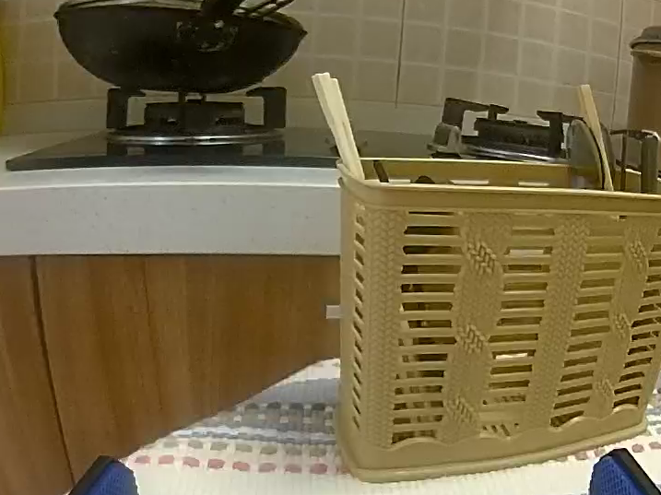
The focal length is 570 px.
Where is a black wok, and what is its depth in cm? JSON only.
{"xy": [188, 35], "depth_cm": 49.9}
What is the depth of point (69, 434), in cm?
43.7
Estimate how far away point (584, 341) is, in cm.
26.5
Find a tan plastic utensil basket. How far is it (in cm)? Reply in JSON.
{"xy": [505, 301], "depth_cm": 24.6}
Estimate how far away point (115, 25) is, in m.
0.489
